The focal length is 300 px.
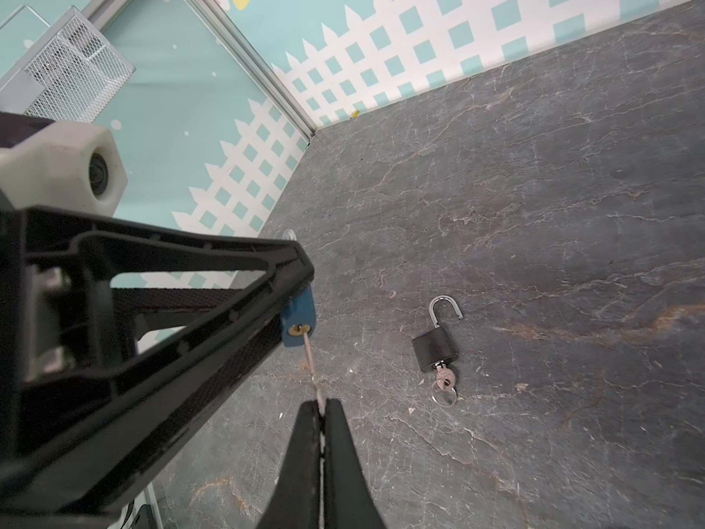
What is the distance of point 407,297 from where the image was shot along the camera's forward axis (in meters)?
0.330

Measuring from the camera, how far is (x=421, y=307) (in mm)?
314

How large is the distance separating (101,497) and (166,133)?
64.1 cm

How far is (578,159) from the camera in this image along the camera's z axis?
293 mm

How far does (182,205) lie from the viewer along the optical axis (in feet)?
1.917

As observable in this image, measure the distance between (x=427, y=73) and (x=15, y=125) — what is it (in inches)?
21.79

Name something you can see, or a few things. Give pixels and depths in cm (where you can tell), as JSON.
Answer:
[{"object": "key", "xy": [312, 361]}, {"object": "black padlock", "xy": [432, 350], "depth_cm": 27.4}]

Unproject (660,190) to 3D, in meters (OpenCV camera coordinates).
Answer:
(0.229, -0.053, 0.246)

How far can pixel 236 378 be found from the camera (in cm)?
9.9

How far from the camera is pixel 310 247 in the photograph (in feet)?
1.592

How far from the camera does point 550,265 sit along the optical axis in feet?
0.865

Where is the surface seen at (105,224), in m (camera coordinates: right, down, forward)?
(-0.071, -0.011, 0.078)

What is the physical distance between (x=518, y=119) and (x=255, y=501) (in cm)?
49.3

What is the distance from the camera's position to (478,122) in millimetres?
393

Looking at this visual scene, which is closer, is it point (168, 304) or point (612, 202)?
point (168, 304)

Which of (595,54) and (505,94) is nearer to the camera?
(595,54)

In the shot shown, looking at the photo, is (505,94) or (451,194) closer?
(451,194)

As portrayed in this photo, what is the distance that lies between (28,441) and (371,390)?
28.0 centimetres
